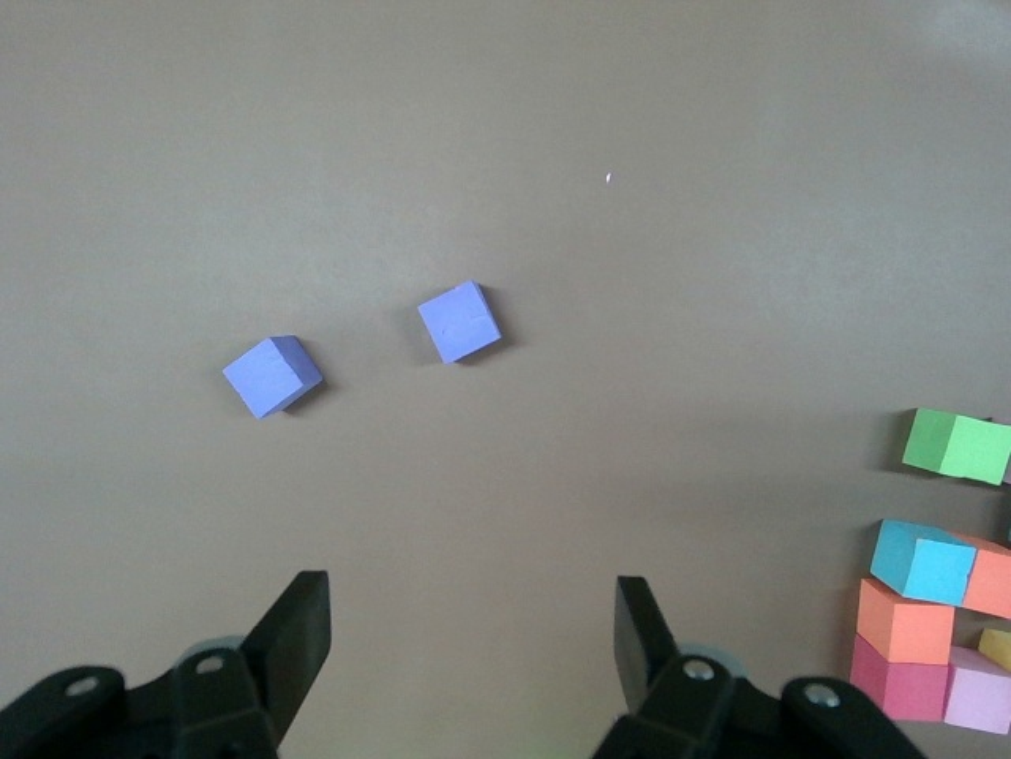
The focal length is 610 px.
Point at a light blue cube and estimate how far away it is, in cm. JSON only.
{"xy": [275, 372], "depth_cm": 59.8}
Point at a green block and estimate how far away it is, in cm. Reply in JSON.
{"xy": [950, 443], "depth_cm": 58.1}
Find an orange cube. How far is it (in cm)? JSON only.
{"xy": [907, 631], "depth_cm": 60.6}
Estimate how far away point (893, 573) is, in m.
0.622
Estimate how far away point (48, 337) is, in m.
0.660
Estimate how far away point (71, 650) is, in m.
0.697
